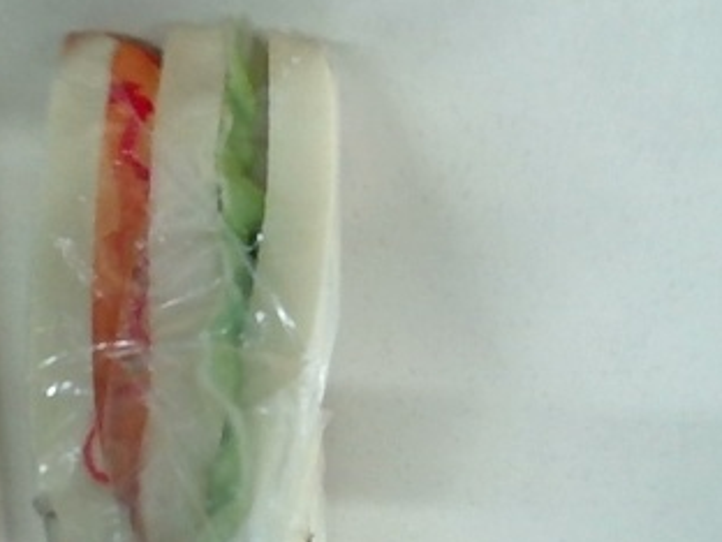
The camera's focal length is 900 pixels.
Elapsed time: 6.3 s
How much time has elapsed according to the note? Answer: 6.3 seconds
What distance is the point at 366,47 from the camera at? Tell me briefly. Answer: Roughly 17.2 centimeters from the viewpoint.
In terms of distance from the camera, by what margin does the point at 292,260 exceed the point at 188,503? Tell me briefly. Answer: 2.1 centimeters more distance.
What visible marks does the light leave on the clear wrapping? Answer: There are shiny white glints and streaks along its creases.
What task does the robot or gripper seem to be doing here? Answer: It seems to be approaching or handling a wrapped food item.
If I drew a straight line from the point at 220,383 to the sandwich near 188,394, how long would it be? Tell me briefly. Answer: Straight line: 0.5 centimeters.
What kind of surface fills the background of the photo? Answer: A plain, pale whitish surface
